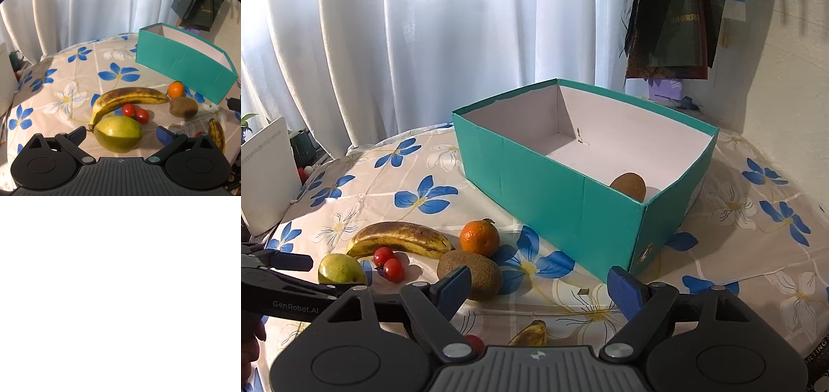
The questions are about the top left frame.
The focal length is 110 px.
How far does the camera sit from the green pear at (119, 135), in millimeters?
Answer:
about 140 millimeters
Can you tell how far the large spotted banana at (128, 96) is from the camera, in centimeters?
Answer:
about 21.7 centimeters
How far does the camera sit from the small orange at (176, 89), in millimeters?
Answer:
about 224 millimeters
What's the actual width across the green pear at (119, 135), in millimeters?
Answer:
about 61 millimeters
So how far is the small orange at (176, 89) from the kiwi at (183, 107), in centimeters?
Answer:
about 4.5 centimeters
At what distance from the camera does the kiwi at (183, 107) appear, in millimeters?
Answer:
about 197 millimeters
